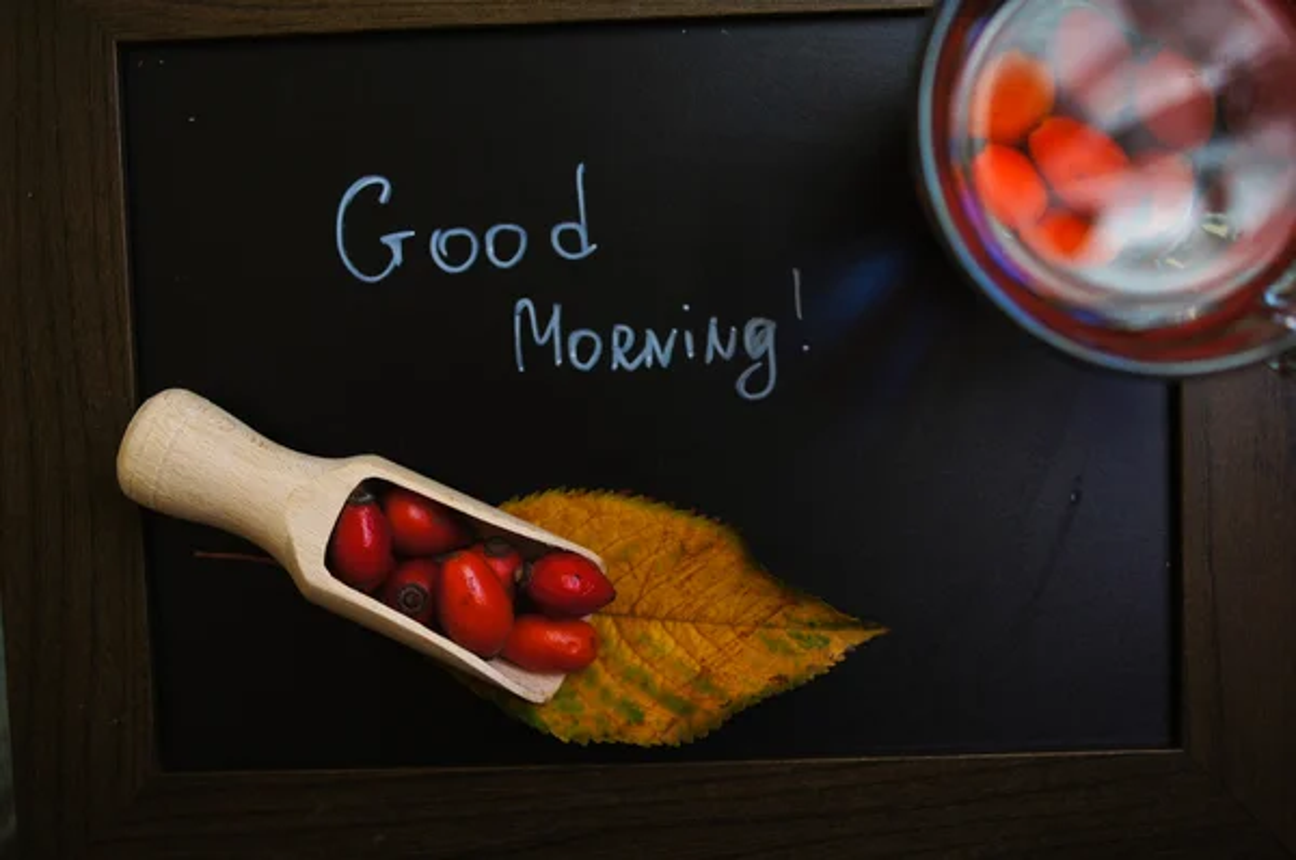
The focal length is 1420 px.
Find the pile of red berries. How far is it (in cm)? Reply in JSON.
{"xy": [467, 580], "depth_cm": 30.2}
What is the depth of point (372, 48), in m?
0.317
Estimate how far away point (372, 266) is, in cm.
32.0
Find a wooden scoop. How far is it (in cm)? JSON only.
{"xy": [303, 515], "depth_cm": 30.3}
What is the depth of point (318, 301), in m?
0.320
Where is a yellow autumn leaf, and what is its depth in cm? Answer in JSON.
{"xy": [677, 625], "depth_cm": 32.1}
